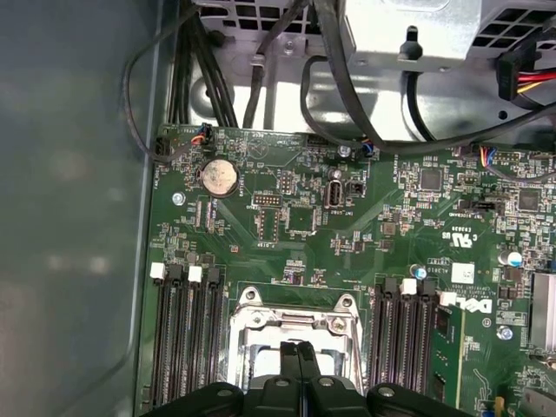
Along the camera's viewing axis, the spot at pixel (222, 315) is 19.8 cm out.
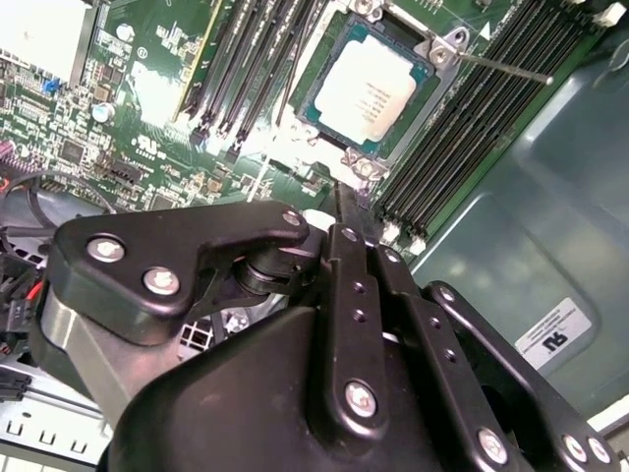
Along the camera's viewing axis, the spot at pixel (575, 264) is 15.7 cm out.
